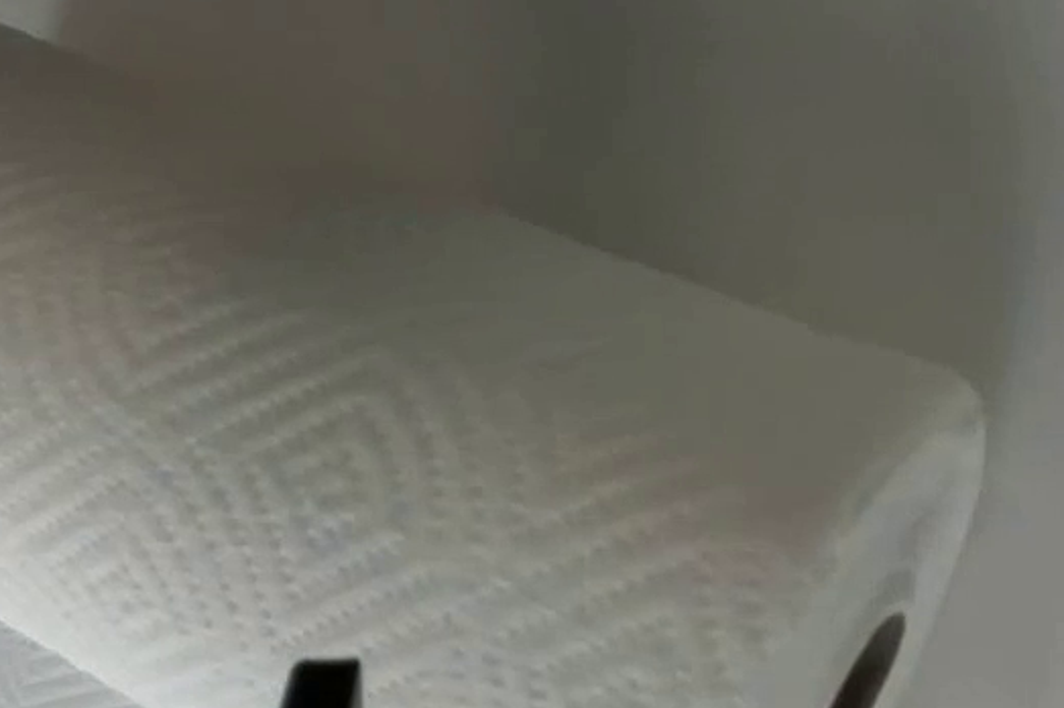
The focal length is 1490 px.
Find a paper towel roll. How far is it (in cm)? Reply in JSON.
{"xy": [261, 416], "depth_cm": 25.5}
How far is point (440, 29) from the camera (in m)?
0.36
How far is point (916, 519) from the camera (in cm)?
26.0
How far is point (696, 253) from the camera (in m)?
0.33
